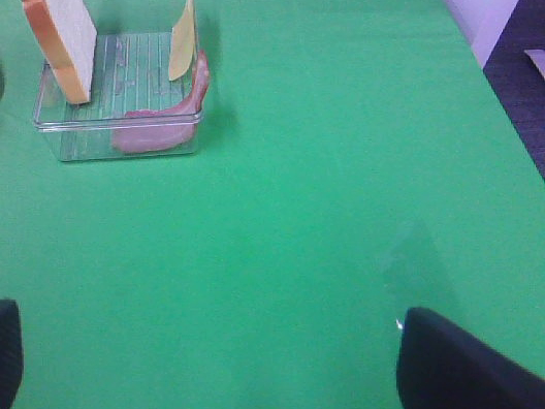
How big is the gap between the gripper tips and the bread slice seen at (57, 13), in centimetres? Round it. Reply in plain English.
The Euclidean distance from the gripper fingertips to the bread slice seen at (57, 13) is 37 cm.
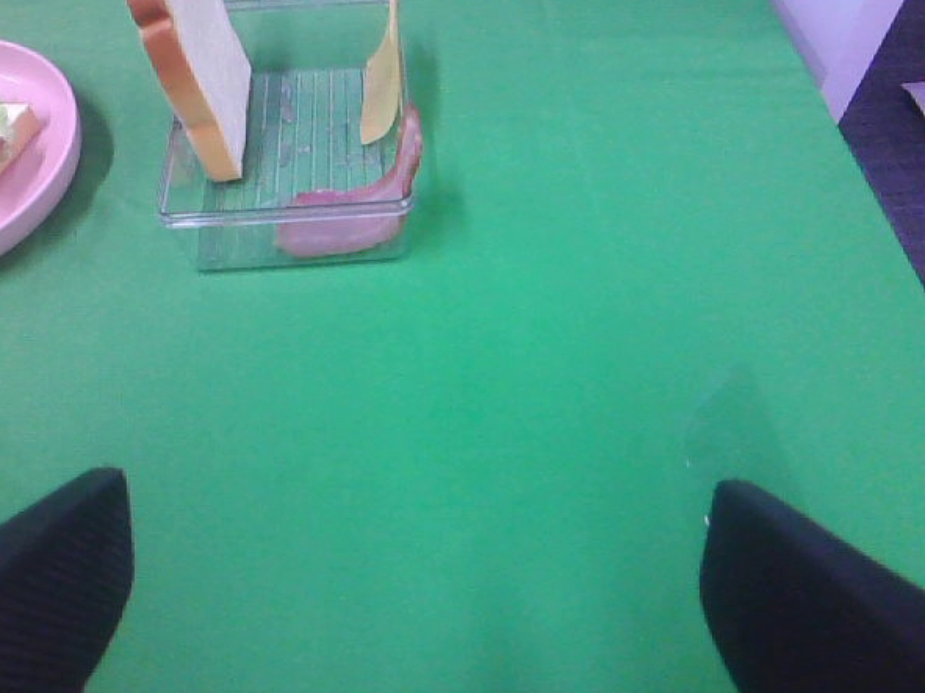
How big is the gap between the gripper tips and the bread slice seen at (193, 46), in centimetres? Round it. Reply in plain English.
The Euclidean distance from the gripper fingertips to the bread slice seen at (193, 46) is 37 cm.
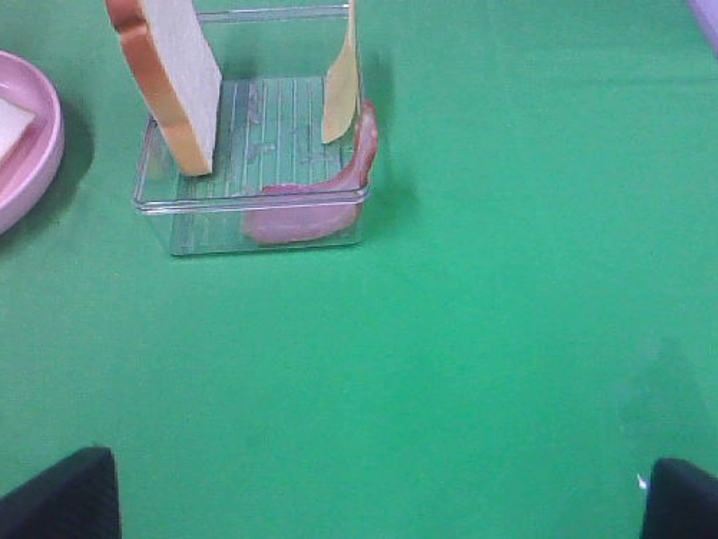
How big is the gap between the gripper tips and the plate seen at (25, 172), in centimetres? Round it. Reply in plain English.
The Euclidean distance from the gripper fingertips to the plate seen at (25, 172) is 44 cm.
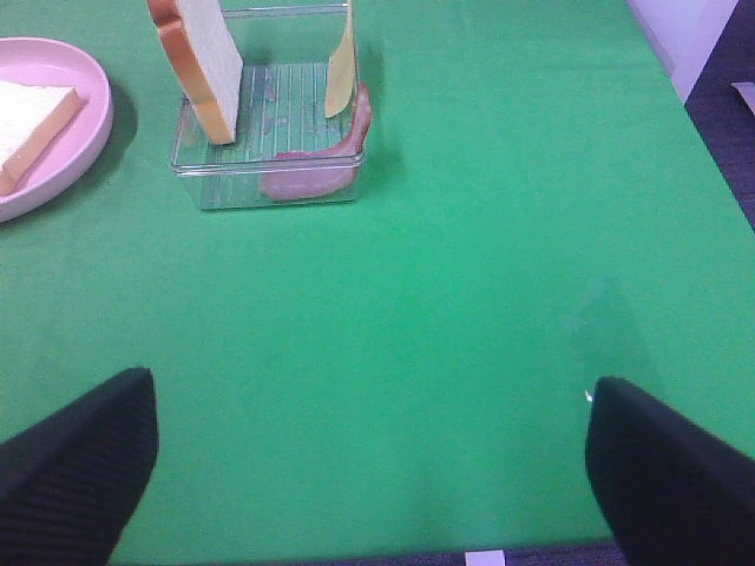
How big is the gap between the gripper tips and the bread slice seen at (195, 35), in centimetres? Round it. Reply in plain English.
The Euclidean distance from the gripper fingertips to the bread slice seen at (195, 35) is 37 cm.
